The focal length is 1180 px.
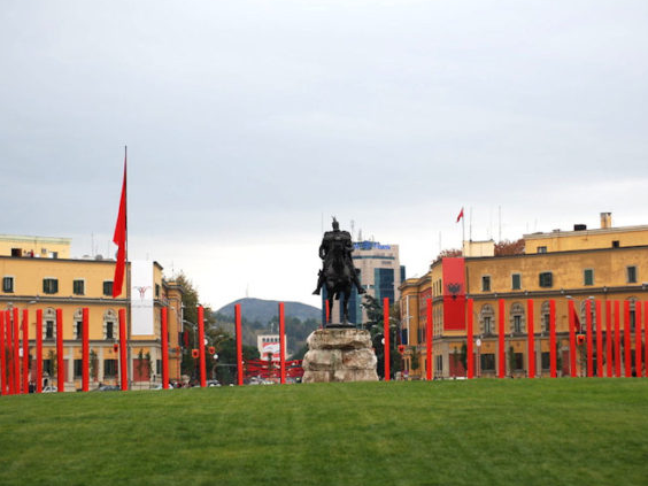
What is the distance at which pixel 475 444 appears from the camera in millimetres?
22229

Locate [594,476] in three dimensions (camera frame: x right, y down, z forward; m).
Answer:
(4.52, 3.90, 19.61)

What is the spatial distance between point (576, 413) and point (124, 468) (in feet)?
33.5

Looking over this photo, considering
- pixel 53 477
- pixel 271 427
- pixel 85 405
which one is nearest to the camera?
pixel 53 477

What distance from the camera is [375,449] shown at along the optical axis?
21.9m

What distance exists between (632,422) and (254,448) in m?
7.93

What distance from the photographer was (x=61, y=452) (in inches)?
879

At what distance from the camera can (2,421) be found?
2632 centimetres

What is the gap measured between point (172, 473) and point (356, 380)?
2107 centimetres

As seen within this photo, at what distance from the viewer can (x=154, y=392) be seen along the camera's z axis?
113 feet

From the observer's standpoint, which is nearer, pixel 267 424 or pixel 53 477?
pixel 53 477

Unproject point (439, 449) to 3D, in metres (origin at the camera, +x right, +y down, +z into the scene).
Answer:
(2.14, 3.84, 21.81)

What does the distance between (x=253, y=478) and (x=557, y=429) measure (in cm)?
688

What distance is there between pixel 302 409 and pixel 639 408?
7602mm

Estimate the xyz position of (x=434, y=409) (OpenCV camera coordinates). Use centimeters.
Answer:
(250, 376, 2650)

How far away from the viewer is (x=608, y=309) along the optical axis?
45407 millimetres

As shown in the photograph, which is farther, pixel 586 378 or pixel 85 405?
pixel 586 378

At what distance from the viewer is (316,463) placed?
68.8 ft

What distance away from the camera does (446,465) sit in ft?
67.6

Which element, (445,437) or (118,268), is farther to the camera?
(118,268)

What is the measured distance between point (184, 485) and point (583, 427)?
28.1 feet

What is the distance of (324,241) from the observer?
143 ft

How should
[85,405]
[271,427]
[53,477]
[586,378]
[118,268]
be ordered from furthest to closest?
[118,268] > [586,378] > [85,405] > [271,427] > [53,477]
